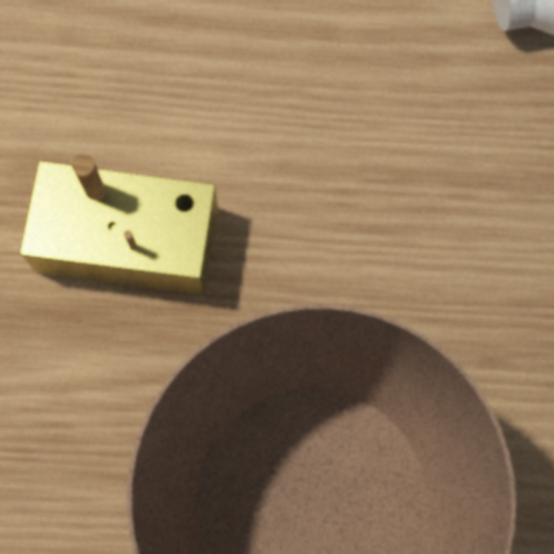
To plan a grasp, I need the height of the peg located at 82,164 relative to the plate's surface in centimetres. 3.6 centimeters
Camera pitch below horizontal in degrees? 75 deg
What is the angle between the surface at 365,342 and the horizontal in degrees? 81 deg
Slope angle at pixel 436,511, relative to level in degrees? 61 deg
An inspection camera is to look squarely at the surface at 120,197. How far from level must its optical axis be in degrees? 90 deg
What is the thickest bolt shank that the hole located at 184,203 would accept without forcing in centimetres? 1.0 centimeters
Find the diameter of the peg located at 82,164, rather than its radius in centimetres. 1.1 centimeters
